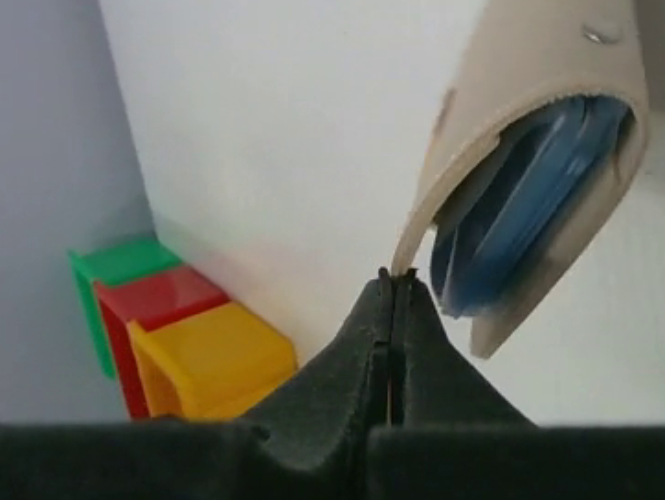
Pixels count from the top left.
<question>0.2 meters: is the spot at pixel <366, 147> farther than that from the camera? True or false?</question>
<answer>True</answer>
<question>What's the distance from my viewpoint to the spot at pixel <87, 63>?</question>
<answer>0.757 meters</answer>
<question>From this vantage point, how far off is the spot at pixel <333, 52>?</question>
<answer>0.331 meters</answer>
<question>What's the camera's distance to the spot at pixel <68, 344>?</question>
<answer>0.797 meters</answer>
